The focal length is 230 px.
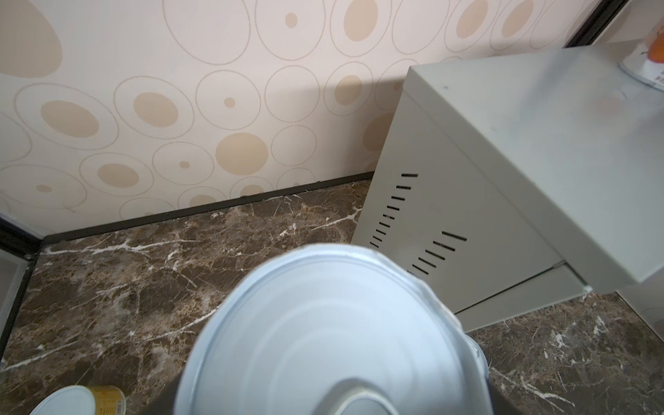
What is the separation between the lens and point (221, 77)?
0.369 m

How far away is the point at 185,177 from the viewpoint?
48.6 centimetres

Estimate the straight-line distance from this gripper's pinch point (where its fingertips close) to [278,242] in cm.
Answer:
41.4

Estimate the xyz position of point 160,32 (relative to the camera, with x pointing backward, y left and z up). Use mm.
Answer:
(-304, 221, 214)

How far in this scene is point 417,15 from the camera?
0.392 metres

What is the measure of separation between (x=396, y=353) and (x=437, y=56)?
54.9cm

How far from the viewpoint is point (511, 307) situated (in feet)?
0.605

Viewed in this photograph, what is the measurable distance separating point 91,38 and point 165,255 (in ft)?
1.087

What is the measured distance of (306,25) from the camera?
353 millimetres

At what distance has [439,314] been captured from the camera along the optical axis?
66 mm

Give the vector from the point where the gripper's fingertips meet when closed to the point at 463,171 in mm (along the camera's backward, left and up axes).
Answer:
(-100, -113, 79)

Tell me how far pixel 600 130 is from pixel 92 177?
689 mm

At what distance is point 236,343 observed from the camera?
0.061 meters

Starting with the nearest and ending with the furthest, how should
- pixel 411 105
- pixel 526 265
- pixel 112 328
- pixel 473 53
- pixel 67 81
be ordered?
pixel 526 265
pixel 411 105
pixel 67 81
pixel 112 328
pixel 473 53

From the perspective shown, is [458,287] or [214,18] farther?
[214,18]

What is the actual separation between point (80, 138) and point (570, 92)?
2.108 ft

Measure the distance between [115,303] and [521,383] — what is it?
0.707m

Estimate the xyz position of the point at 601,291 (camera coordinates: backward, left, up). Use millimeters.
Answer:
(-130, -153, -44)

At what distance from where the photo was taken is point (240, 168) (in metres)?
0.515

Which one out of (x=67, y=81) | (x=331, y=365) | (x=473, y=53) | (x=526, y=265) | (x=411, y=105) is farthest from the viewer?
(x=473, y=53)

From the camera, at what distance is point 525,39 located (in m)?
0.498

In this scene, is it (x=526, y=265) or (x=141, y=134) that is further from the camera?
(x=141, y=134)

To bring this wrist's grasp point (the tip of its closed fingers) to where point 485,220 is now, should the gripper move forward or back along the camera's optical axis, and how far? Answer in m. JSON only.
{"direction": "forward", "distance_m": 0.092}

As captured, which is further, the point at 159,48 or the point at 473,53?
the point at 473,53

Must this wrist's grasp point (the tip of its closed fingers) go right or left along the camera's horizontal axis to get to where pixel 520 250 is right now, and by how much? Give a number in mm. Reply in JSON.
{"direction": "right", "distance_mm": 138}

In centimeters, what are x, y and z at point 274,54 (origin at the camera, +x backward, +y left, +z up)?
(-36.8, 8.8, 22.7)

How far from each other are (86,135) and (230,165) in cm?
21.8
